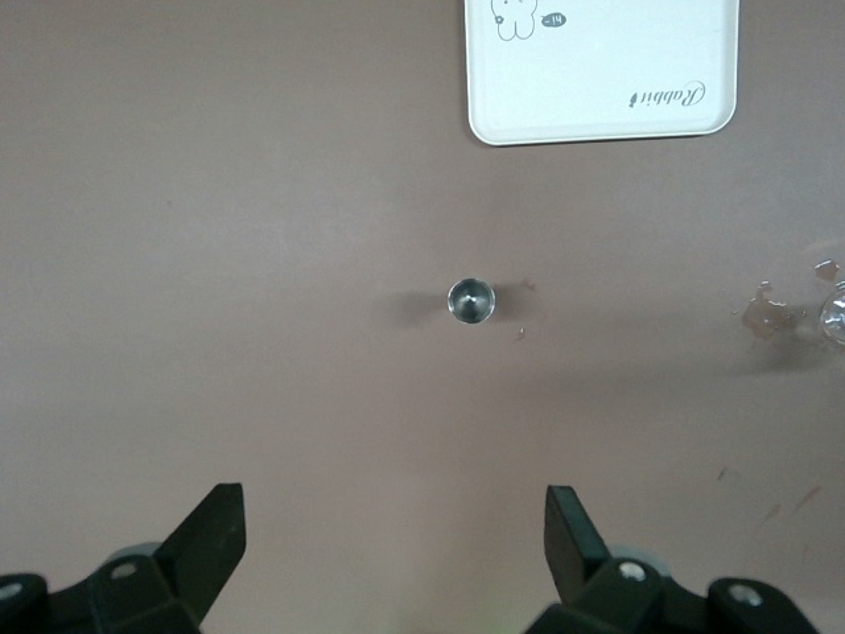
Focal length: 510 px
Input: Does the small shiny metal hourglass jigger at 470,296 stretch wider than 0.04 metres? (yes/no)
Output: yes
Input: How far does the small shiny metal hourglass jigger at 470,296 lie from the point of view of this shot? Tell me briefly.
Output: It's roughly 0.616 metres from the lens.
